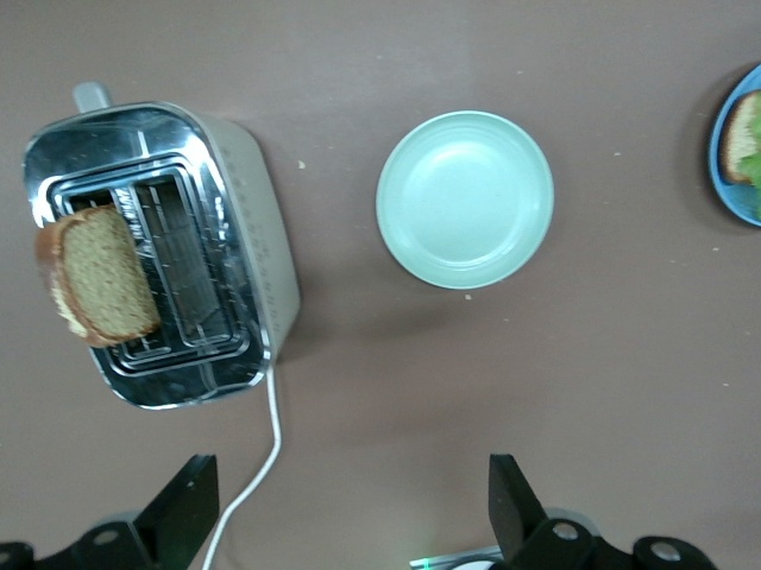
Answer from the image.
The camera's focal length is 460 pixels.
If I flick the toaster sideways toward whichever left-or-right border of the image is farthest, does it go right or left?
(A) left
(B) right
Answer: (B) right
Which way should the camera pan to push the toaster out of the frame as quickly as possible: left or right?
(A) right
(B) left
Answer: (A) right
